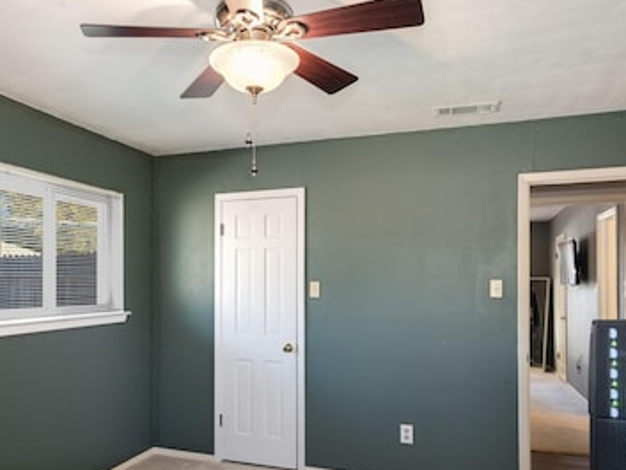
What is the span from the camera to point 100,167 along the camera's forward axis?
133 inches

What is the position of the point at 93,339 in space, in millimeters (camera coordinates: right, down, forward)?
(-1484, 706, 3232)

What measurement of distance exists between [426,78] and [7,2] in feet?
6.10

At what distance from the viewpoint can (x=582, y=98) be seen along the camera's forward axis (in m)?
3.02

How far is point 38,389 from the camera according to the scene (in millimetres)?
2749

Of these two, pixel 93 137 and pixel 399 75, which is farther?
pixel 93 137

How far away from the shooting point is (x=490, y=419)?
3.29 meters

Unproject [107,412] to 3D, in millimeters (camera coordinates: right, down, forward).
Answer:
(-1442, 1241, 3335)

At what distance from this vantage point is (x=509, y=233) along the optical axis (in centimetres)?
338

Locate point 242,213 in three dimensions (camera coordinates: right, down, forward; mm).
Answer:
(-555, -153, 3836)

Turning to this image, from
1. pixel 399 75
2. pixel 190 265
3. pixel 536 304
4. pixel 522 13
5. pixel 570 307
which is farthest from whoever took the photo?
pixel 536 304

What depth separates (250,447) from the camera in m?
3.66

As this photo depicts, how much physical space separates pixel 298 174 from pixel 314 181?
0.13 meters

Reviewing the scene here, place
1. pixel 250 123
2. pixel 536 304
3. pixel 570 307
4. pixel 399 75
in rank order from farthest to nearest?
pixel 536 304
pixel 570 307
pixel 250 123
pixel 399 75

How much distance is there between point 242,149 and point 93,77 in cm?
153

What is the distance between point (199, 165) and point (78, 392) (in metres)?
1.88

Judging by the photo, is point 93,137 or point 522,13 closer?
point 522,13

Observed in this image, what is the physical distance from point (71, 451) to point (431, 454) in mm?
2332

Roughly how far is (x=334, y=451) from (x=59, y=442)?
1828 millimetres

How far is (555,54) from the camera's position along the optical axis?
242 centimetres

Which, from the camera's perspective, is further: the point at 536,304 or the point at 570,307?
the point at 536,304

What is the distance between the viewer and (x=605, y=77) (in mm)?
2713

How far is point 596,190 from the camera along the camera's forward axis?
4680 mm
